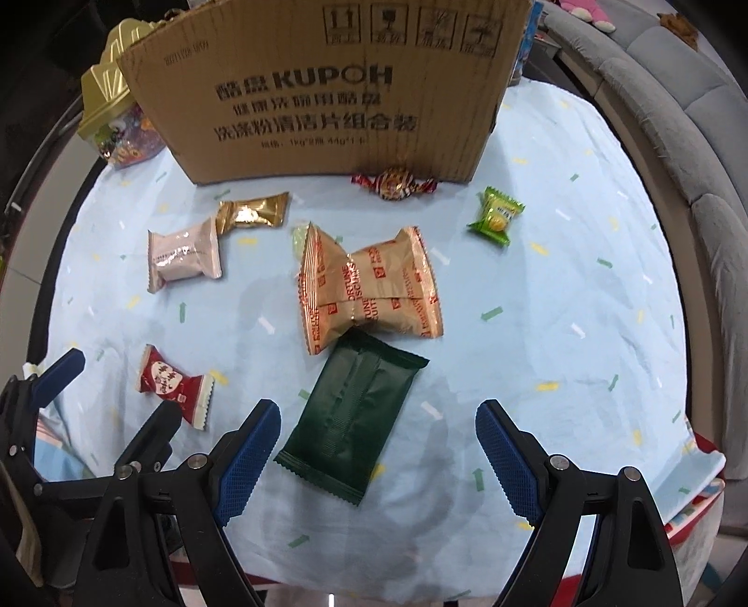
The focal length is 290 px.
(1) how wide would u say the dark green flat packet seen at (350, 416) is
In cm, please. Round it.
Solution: 5 centimetres
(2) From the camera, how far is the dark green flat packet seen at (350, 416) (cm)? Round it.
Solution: 15 centimetres
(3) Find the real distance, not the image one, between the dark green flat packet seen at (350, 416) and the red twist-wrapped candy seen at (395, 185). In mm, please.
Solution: 146 millimetres
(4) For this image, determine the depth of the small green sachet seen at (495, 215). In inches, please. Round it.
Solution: 7 inches
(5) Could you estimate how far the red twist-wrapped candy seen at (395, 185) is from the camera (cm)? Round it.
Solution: 18 centimetres
